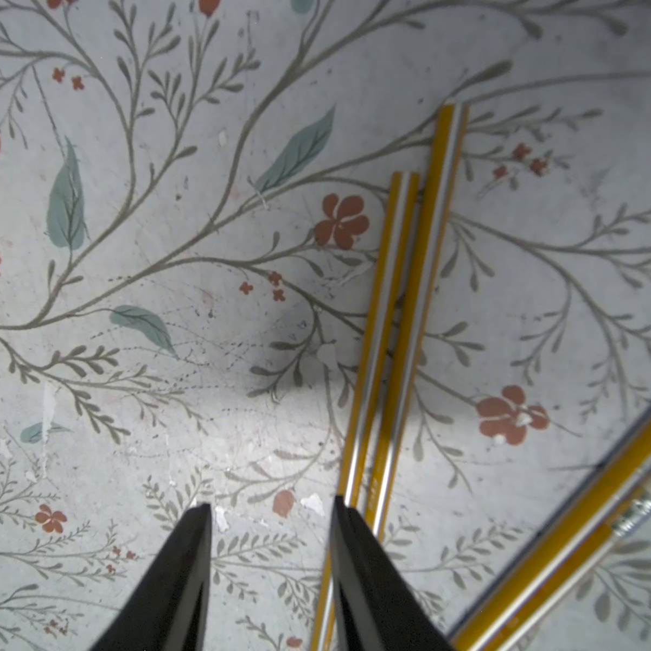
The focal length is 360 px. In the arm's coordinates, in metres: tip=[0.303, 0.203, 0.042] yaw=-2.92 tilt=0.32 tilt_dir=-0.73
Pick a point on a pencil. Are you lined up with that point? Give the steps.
Pencil: at (606, 507)
Going straight down, the gripper lands at: (295, 454)
Error right in the image ≈ 0.092 m
Error up in the image ≈ -0.001 m
Image right, in the arm's axes = (cos(yaw), sin(yaw)) = (cos(-2.92), sin(-2.92)) = (-0.976, -0.220)
Image up, in the arm's axes = (-sin(yaw), cos(yaw)) = (0.220, -0.976)
Move = error right × image right + error up × image up = 0.092 × (-0.976, -0.220) + (-0.001) × (0.220, -0.976) = (-0.090, -0.019) m
New position = tip + move = (0.303, 0.203) + (-0.090, -0.019) = (0.213, 0.184) m
Distance to move = √((-0.090)² + (-0.019)²) = 0.092 m
Lined up (within 0.02 m)? 0.092 ≥ 0.02, so no
